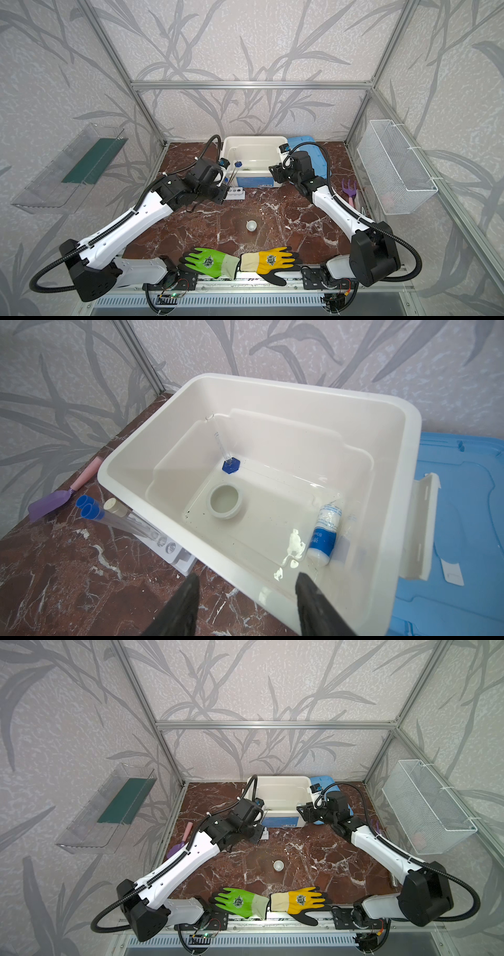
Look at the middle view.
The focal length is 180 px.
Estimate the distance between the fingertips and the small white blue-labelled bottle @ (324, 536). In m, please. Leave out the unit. 0.213
